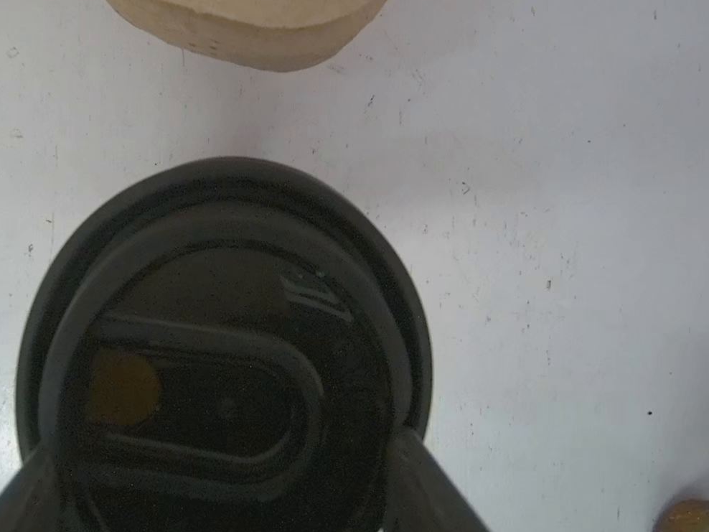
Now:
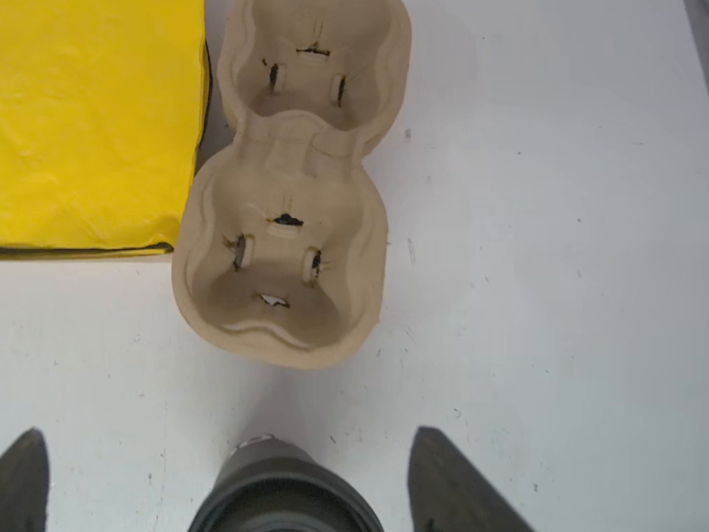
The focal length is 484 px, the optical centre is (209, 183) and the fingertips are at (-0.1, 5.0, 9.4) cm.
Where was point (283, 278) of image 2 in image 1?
out of view
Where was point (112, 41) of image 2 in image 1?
out of view
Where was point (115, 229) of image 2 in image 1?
out of view
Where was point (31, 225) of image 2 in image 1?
out of view
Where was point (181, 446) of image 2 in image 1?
[79, 211]
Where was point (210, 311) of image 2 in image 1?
out of view
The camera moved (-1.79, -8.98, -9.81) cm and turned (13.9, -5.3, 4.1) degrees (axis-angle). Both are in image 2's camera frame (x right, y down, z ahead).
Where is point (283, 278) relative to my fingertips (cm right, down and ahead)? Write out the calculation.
In image 1: out of view, so can't triangulate
Depth: about 27.6 cm
Right of the camera: about 4.2 cm
Down from the camera: about 5.0 cm
From the fingertips = (right, down, depth) - fingertips = (4.2, 5.0, 27.6) - (-0.1, 5.0, 9.4) = (4.3, 0.0, 18.2) cm
Between the fingers? no
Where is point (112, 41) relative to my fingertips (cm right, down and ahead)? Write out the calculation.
In image 1: out of view, so can't triangulate
Depth: about 31.3 cm
Right of the camera: about -6.3 cm
Down from the camera: about -8.7 cm
From the fingertips = (right, down, depth) - fingertips = (-6.3, -8.7, 31.3) - (-0.1, 5.0, 9.4) = (-6.2, -13.7, 21.9) cm
Between the fingers? no
